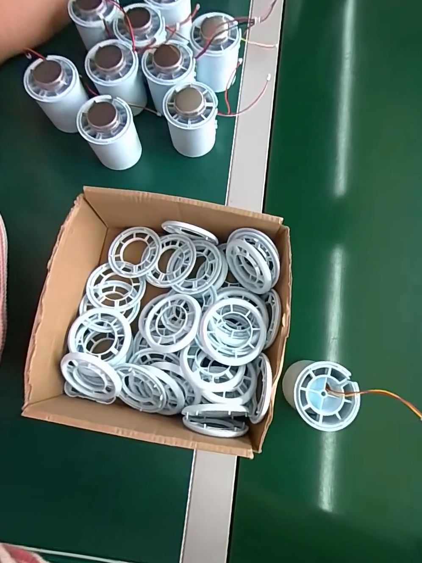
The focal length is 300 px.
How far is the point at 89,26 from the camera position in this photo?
330mm

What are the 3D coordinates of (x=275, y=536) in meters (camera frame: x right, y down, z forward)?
(0.074, 0.292, 0.347)

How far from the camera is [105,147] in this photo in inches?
12.11

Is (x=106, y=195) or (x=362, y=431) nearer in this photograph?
(x=106, y=195)

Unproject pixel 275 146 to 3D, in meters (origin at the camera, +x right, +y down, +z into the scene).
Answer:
(0.348, -0.724, 1.629)

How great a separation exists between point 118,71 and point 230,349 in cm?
30.1

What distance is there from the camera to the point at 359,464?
2.003ft

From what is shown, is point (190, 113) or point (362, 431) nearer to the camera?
point (190, 113)

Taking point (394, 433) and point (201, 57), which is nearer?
point (201, 57)

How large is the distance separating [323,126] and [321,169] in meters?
0.276

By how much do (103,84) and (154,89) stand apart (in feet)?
0.169

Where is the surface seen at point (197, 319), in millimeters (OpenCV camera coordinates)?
(-12, 33, 270)

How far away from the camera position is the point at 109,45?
31.7 centimetres

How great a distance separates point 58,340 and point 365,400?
2.049 feet

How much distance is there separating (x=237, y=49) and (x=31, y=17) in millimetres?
245

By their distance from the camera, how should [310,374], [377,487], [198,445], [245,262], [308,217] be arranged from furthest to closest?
[308,217] > [377,487] > [245,262] > [310,374] > [198,445]

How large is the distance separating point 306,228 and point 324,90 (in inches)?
33.57

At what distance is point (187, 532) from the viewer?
0.259 metres

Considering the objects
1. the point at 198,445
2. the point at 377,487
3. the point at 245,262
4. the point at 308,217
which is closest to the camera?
the point at 198,445

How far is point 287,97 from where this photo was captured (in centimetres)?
130.0

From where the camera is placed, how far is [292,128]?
1.460 m

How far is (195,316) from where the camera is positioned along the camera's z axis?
0.891ft

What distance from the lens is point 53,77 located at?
0.311 m
